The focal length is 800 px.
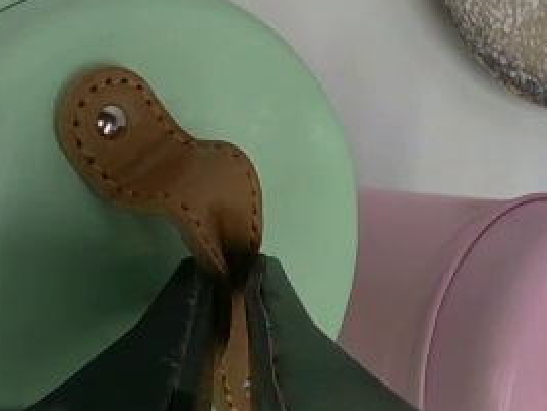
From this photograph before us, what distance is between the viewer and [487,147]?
440 mm

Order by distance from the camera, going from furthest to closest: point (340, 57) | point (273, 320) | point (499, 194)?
point (499, 194) > point (340, 57) > point (273, 320)

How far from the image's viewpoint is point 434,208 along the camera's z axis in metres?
0.26

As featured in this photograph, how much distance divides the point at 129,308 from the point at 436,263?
0.11 meters

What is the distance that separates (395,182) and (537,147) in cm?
10.8

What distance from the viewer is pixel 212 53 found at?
0.511ft

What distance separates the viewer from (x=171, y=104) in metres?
0.15

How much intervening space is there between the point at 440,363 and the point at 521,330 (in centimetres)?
2.3

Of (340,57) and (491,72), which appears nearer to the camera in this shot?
(340,57)

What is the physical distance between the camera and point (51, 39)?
0.14 meters

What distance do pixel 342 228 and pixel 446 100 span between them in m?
0.26

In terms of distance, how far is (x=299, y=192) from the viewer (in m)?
0.17

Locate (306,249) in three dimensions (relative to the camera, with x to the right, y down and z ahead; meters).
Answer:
(0.007, 0.009, 0.172)

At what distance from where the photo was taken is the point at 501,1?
42.8 cm

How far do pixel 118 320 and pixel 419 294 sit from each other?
10.2cm

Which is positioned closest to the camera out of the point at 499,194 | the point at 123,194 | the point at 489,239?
the point at 123,194

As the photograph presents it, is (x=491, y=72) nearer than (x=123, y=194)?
No

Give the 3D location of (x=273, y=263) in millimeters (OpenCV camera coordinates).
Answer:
(0, 10, 139)

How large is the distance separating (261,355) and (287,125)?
76 millimetres

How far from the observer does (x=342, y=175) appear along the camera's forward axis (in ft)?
0.58

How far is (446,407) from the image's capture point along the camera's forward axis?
21.4 centimetres

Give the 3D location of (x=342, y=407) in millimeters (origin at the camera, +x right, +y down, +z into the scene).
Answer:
(7, 20, 81)

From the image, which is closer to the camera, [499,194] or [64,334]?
[64,334]
